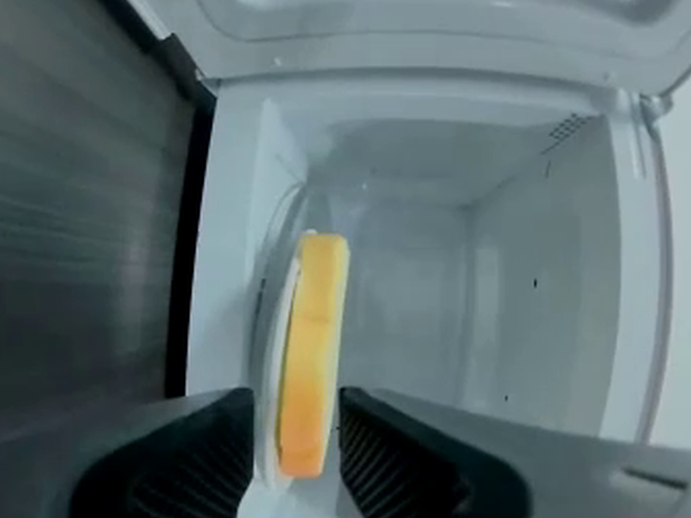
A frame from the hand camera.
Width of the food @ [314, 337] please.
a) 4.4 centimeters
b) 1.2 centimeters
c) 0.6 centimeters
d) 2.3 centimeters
d)
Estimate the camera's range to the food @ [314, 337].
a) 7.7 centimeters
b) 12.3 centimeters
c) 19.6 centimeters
b)
